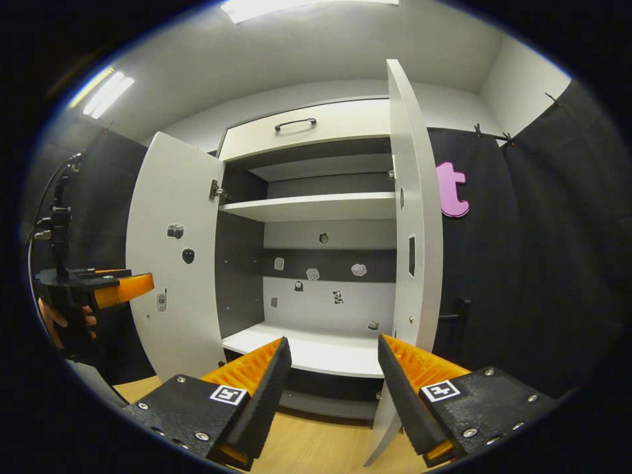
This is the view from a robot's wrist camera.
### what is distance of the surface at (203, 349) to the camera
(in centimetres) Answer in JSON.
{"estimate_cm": 51.1}

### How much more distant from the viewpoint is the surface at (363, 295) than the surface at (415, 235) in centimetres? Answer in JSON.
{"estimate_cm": 54.5}

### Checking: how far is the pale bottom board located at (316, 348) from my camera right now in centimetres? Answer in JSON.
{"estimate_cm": 61.8}

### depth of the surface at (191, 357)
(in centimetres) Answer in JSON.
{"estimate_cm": 45.7}

